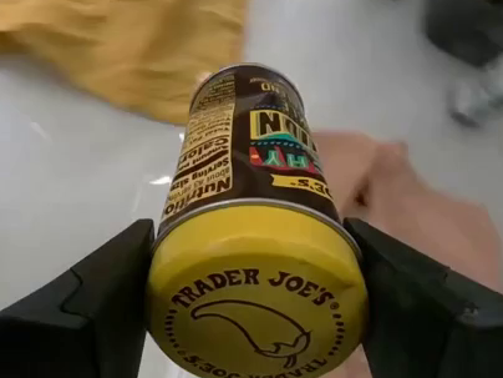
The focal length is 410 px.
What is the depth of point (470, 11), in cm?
42.6
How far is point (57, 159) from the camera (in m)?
0.344
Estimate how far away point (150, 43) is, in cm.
37.4
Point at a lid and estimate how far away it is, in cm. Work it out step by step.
Position in the image: (257, 292)
Edge pixels: (148, 296), (365, 296)
Apparent span = 365 - 148 = 217 px
True span ~ 4.3 cm
Distance from the camera = focal length * true span / apparent span = 410 * 4.3 / 217 = 8.1 cm
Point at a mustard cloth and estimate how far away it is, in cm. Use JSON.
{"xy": [125, 10], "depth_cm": 38.6}
